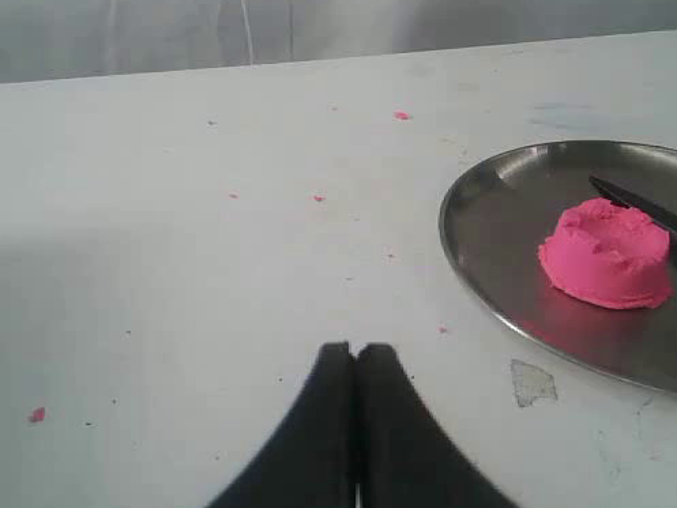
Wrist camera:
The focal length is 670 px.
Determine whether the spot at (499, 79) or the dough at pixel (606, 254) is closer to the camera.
The dough at pixel (606, 254)
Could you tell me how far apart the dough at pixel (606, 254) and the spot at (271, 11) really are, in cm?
51.6 cm
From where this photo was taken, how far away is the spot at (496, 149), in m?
0.545 m
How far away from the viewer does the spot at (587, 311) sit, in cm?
38.4 cm
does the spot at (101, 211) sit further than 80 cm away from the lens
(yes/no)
No
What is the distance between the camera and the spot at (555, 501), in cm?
29.5 cm
